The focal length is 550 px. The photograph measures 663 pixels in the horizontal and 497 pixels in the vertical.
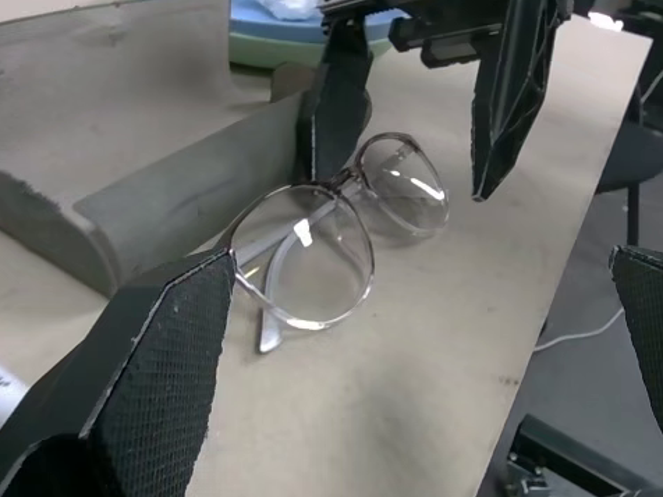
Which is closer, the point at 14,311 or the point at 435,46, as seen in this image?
the point at 14,311

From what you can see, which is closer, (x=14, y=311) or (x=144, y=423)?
(x=144, y=423)

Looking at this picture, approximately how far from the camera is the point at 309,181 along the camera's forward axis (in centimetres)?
20.6

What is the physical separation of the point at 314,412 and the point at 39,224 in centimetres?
9.6

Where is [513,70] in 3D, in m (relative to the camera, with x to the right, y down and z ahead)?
(0.055, -0.054, 0.158)

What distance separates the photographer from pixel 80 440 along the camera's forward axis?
0.192ft

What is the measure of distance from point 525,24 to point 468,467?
128 millimetres

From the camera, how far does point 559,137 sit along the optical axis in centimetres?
31.1

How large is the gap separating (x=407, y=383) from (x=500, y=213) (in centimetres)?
10.8

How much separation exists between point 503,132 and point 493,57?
0.088ft

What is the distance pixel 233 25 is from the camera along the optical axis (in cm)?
28.8

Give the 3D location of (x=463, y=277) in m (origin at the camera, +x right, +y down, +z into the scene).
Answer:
(0.048, 0.011, 0.197)

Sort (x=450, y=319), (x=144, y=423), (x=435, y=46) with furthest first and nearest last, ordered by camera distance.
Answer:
(x=435, y=46), (x=450, y=319), (x=144, y=423)

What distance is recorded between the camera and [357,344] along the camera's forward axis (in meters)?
0.17

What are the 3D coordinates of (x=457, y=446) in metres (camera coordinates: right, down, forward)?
(0.033, 0.051, 0.142)

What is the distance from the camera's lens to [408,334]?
172 millimetres

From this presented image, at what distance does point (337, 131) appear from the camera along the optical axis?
21.8cm

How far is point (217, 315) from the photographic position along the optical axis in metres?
0.10

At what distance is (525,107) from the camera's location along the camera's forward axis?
6.32 inches

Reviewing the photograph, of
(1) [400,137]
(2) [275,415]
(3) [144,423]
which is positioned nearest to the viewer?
(3) [144,423]

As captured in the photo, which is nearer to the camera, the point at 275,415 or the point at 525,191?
the point at 275,415

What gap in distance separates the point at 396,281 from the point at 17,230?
0.397ft
